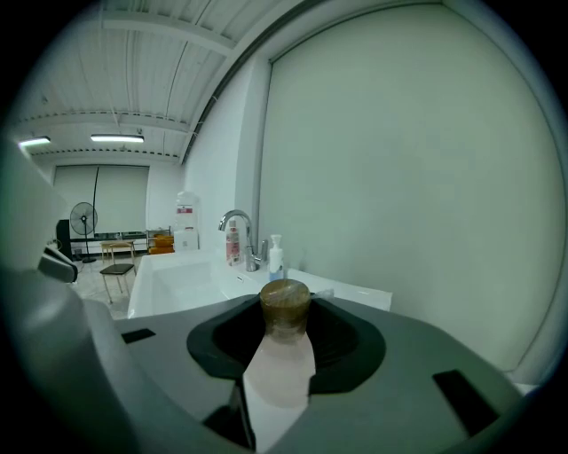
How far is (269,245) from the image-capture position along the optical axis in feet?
2.571

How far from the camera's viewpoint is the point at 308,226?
0.601m

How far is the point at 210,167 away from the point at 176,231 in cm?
90.4

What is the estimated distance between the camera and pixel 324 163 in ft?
1.781

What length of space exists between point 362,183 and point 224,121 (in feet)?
4.303

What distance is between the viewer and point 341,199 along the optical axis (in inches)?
19.54

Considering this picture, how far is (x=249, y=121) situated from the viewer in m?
0.785

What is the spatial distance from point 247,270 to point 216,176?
858mm

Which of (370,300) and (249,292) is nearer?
(370,300)

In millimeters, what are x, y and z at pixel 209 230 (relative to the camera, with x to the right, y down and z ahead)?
(-695, 31, 1138)

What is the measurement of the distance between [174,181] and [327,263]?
4.973m

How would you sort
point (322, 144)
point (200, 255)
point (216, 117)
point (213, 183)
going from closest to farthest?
point (322, 144) < point (200, 255) < point (213, 183) < point (216, 117)

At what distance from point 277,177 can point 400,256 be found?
688mm

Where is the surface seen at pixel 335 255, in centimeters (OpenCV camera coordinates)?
(19.9, 11.7, 51.3)

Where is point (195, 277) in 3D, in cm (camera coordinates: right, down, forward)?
(-48.8, 27.9, 62.4)

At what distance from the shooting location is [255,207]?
0.860 metres

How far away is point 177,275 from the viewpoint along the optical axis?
556mm

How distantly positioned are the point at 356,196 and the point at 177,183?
16.288ft

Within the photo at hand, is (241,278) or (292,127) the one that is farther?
(292,127)

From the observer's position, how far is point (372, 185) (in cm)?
41.6

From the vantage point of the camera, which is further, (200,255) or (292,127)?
(200,255)

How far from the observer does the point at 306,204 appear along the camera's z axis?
0.608 m

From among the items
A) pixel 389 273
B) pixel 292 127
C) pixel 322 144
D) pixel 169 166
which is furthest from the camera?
pixel 169 166
